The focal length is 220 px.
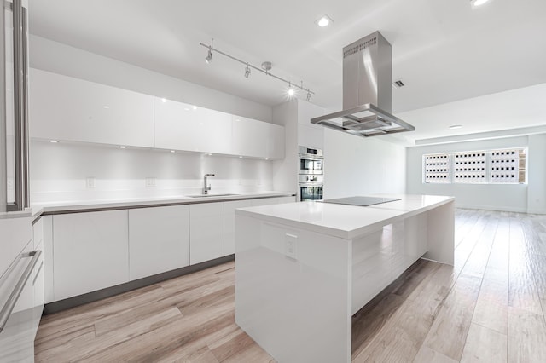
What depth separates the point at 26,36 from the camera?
1135 mm

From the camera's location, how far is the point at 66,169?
88.3 inches

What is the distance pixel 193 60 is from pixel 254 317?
267 cm

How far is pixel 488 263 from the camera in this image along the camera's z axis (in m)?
2.79

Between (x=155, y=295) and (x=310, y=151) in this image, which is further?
(x=310, y=151)

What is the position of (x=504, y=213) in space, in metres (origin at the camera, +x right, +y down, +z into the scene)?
(7.04, 0.97, 6.73)

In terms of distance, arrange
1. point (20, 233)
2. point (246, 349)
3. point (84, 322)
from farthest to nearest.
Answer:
point (84, 322) → point (246, 349) → point (20, 233)

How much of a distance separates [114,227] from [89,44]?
188 centimetres

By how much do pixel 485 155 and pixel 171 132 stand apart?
9.73m

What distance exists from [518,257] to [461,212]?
4509 mm

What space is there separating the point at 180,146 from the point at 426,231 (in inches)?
131

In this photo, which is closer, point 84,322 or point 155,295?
point 84,322

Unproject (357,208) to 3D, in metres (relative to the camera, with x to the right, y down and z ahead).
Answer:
(0.66, 0.21, 1.75)

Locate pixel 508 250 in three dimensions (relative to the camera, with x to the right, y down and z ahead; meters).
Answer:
(3.48, 1.02, 3.27)

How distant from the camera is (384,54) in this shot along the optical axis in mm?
2156

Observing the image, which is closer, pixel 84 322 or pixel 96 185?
pixel 84 322

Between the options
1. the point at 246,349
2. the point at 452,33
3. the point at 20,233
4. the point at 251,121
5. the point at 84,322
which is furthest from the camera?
the point at 251,121

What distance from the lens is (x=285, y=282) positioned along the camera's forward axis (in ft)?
4.28

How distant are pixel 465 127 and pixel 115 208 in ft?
26.8

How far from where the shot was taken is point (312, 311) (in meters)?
1.17

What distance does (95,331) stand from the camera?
1610 millimetres

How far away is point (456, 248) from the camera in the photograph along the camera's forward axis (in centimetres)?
341

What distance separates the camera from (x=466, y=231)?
4.43 meters
